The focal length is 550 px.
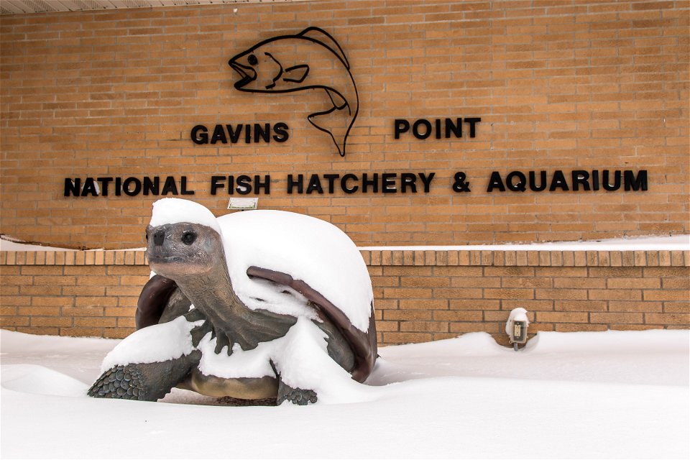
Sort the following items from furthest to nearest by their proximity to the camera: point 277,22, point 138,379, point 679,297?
point 277,22 → point 679,297 → point 138,379

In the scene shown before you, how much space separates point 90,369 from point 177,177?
2.29m

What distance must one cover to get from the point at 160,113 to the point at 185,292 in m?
3.53

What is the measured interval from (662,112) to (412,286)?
96.8 inches

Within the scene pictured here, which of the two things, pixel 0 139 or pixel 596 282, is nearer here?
pixel 596 282

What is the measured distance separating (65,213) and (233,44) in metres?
2.12

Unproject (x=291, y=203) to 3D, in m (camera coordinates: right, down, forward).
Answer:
(-0.46, -0.23, 4.69)

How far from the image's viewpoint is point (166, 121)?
4.90 m

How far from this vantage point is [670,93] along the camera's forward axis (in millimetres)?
4438

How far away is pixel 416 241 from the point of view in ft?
14.9

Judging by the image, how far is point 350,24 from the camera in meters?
4.77

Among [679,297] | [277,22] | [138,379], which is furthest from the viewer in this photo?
[277,22]

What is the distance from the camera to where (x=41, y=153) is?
16.4ft

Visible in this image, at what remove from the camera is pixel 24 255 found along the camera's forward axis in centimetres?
462

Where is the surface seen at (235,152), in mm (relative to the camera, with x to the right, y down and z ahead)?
(-954, -678, 4797)

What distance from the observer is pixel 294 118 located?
187 inches

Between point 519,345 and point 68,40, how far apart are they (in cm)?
474

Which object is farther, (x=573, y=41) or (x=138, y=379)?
(x=573, y=41)

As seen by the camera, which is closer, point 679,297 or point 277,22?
point 679,297

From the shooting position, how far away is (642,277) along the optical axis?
4.07 metres

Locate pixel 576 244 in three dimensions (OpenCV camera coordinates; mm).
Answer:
(1833, 111, 4375)

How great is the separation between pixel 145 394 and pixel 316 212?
2.83 m

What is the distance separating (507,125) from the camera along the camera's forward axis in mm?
4559
